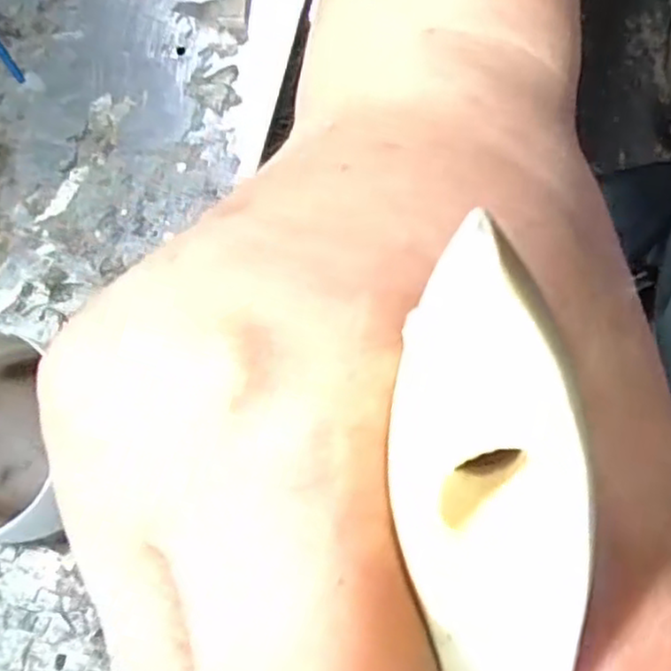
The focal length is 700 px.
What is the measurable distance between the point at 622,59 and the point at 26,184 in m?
1.032

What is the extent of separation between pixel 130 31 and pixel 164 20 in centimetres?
1.9

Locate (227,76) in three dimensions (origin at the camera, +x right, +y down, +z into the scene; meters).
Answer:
(-0.058, -0.141, 0.385)

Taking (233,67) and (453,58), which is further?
(233,67)

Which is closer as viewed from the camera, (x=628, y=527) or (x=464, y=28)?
(x=628, y=527)

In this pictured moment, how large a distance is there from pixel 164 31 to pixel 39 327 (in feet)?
0.580

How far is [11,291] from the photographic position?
36.3 cm

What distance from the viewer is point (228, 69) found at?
1.266ft

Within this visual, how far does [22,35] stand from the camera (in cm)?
39.8

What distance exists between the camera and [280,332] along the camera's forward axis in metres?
0.066

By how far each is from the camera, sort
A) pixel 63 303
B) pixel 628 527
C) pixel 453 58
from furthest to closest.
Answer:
1. pixel 63 303
2. pixel 453 58
3. pixel 628 527

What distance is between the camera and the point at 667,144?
1.090 meters

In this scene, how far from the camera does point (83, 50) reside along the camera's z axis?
0.394 metres

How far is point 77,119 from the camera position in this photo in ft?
1.255

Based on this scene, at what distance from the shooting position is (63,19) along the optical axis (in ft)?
1.306

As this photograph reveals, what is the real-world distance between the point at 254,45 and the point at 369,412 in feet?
1.200

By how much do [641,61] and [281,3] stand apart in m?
0.923

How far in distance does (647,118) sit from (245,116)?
3.070ft

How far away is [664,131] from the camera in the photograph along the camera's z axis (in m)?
1.098

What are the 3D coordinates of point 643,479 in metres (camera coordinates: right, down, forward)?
(0.037, 0.017, 0.083)

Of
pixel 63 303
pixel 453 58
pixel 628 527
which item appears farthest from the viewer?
pixel 63 303

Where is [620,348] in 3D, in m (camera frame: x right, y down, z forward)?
(0.036, 0.002, 0.088)
